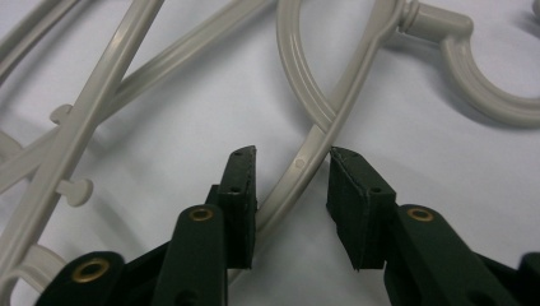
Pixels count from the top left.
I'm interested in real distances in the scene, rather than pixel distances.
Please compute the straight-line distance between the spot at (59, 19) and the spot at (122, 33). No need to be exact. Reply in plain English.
Going straight from the spot at (59, 19) to the spot at (122, 33) covers 89 millimeters.

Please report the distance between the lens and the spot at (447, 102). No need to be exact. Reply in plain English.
Seen from the camera, the spot at (447, 102) lies at a depth of 116 millimeters.

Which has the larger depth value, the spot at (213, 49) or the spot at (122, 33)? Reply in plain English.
Of the spot at (213, 49) and the spot at (122, 33), the one farther from the camera is the spot at (213, 49).

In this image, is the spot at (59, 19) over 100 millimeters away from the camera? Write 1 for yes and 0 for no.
1

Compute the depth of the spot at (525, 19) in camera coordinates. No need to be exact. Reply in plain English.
The spot at (525, 19) sits 125 millimeters from the camera.

